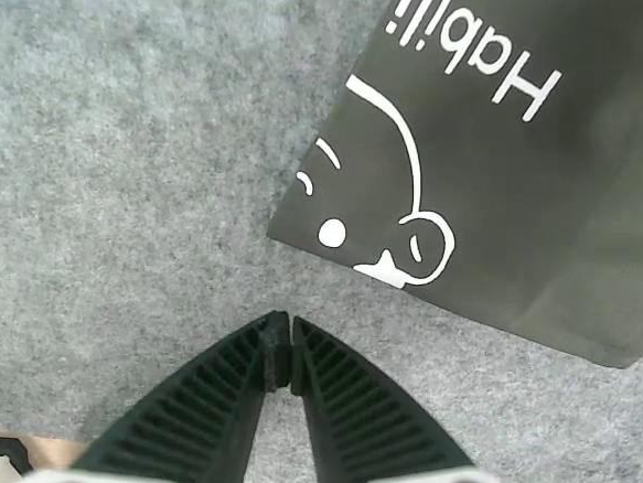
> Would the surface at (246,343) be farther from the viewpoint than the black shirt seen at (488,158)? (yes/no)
No
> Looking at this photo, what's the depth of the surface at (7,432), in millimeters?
About 230 millimeters
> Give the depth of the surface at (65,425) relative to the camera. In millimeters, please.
About 228 millimeters
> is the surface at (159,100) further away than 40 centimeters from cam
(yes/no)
No
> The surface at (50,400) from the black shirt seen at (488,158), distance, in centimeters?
About 21.4 centimeters
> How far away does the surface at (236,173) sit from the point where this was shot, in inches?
About 7.7 inches
